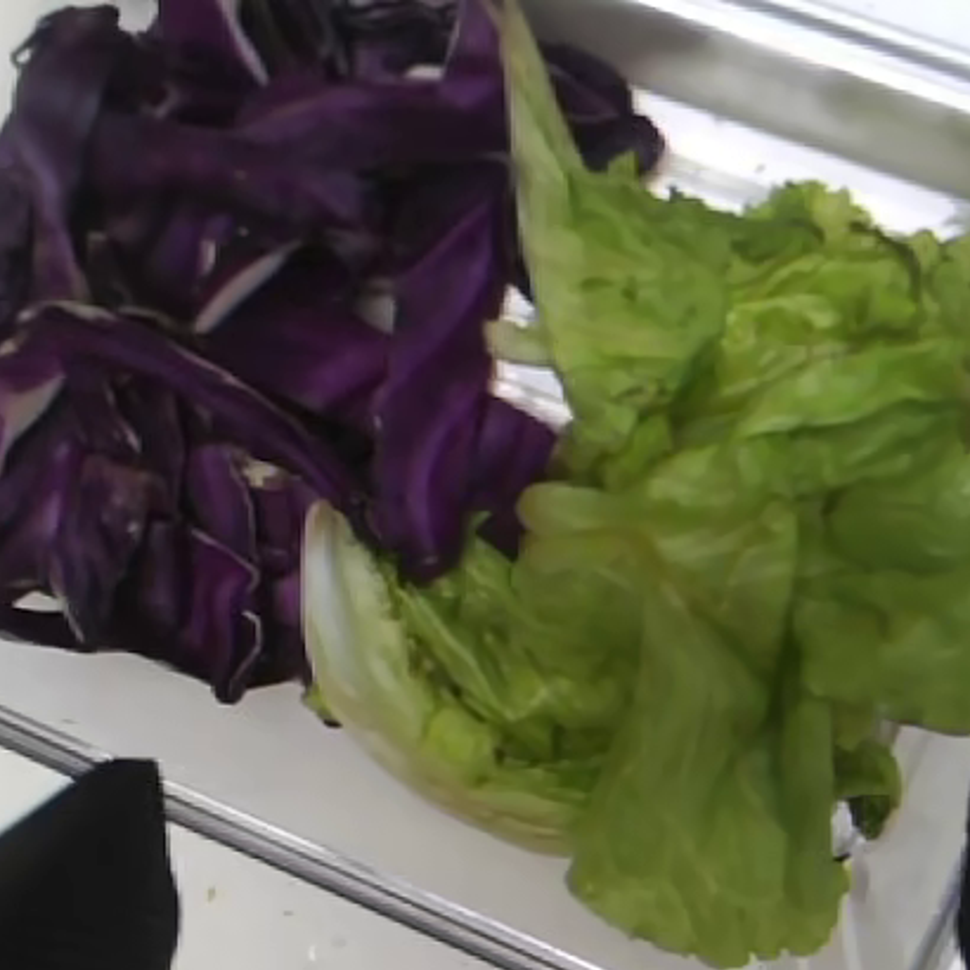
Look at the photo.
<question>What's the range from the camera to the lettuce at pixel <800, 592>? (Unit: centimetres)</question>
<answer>16.9</answer>
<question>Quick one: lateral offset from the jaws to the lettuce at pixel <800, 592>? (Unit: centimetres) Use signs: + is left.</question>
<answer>-3.4</answer>
